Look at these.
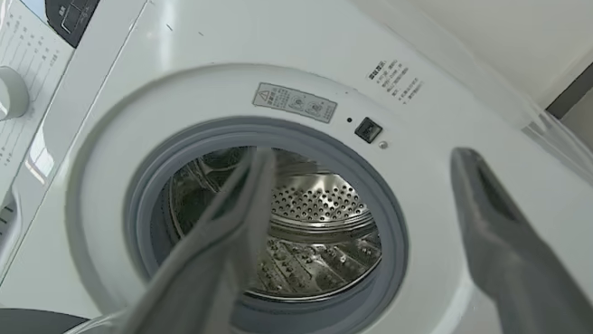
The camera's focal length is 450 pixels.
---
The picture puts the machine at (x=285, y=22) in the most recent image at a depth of 0.409 m.
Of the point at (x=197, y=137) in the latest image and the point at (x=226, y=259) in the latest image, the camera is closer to the point at (x=226, y=259) in the latest image.
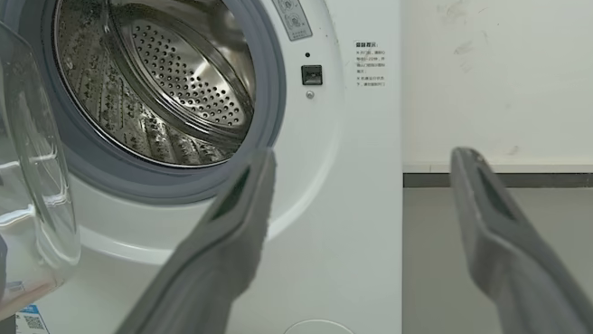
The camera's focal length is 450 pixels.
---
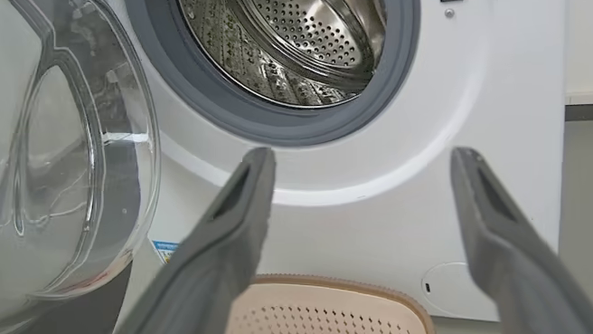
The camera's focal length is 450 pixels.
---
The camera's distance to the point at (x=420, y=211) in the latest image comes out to 0.535 m.
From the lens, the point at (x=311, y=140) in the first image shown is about 0.482 m away.
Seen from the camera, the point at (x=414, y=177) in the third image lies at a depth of 0.507 m.
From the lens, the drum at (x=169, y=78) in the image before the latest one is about 0.936 m away.
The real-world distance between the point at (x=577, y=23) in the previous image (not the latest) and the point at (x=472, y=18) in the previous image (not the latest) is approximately 0.233 m.
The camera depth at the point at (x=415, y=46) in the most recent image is 0.440 m.
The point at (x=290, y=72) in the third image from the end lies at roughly 0.445 m from the camera.
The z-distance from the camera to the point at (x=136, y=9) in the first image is 0.443 m.
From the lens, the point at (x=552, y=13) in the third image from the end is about 0.872 m away.
